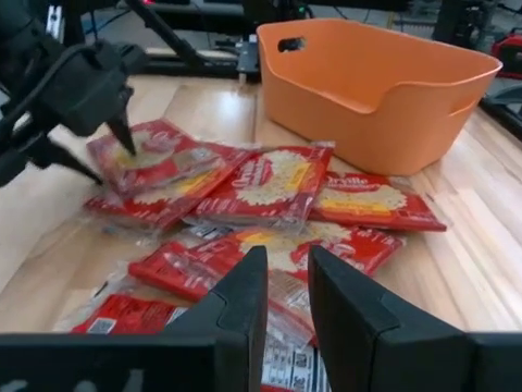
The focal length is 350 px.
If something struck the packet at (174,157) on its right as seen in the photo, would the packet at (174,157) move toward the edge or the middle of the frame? the edge
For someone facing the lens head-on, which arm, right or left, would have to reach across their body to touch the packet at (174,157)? left
